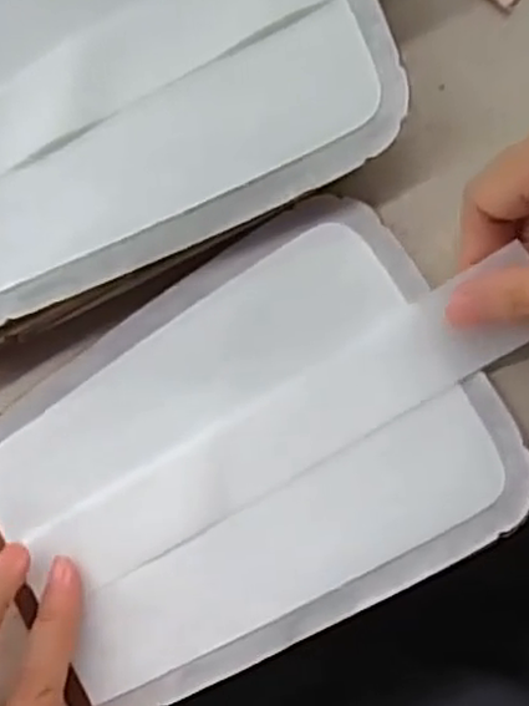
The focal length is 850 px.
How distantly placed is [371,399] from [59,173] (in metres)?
0.14

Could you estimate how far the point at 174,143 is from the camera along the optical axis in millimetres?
301

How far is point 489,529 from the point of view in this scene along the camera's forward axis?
29.2 cm

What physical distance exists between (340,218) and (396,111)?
0.04 metres

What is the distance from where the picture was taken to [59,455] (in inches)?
12.43

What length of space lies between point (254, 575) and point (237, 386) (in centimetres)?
6.9

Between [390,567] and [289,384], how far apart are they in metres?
0.07

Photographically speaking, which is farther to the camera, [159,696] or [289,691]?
[289,691]

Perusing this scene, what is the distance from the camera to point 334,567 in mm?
296

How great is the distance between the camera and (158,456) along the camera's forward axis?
12.21 inches

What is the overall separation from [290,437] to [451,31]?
154mm

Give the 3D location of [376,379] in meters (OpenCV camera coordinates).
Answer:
(0.039, 0.010, 0.303)

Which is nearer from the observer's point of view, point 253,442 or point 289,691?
point 253,442

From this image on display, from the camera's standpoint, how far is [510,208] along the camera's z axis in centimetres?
27.2

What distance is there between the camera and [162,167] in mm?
301

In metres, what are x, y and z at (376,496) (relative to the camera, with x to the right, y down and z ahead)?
(0.039, 0.051, 0.299)

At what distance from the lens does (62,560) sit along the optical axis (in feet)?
1.00

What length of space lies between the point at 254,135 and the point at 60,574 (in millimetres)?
170

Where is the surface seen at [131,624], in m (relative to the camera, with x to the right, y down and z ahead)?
(-0.049, 0.100, 0.302)

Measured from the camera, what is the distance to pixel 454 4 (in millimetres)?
319
